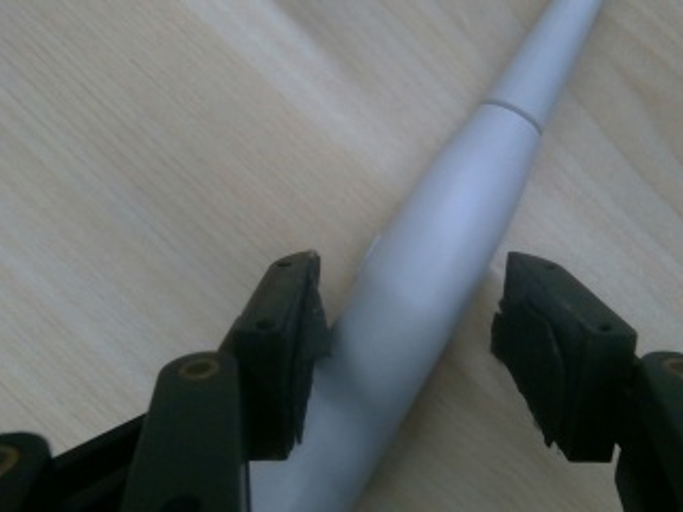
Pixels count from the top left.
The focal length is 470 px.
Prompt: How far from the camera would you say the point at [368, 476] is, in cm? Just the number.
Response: 9.5

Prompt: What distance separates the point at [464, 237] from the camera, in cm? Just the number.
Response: 11.1

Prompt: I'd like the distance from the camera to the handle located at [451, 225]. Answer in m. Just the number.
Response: 0.111

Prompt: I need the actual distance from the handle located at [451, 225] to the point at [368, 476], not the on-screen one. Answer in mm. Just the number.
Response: 59

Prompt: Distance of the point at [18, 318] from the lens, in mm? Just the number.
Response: 129

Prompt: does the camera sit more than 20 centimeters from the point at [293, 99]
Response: No.

